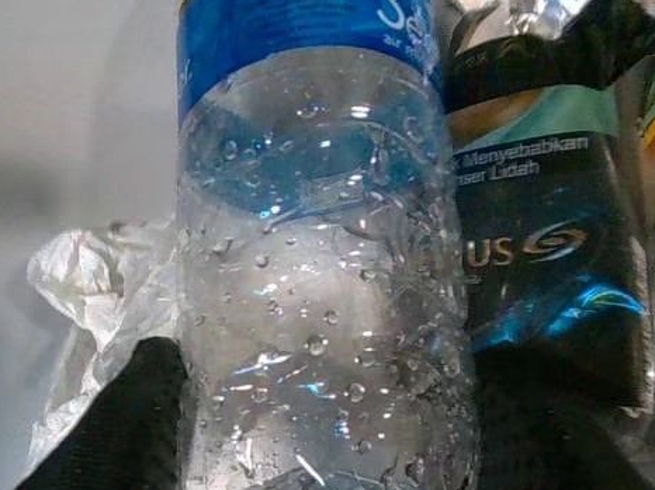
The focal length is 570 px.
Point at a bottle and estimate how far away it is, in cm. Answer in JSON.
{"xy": [332, 416], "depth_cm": 8.7}
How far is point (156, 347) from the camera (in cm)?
9.3
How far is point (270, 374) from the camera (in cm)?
9.0
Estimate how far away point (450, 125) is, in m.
0.110
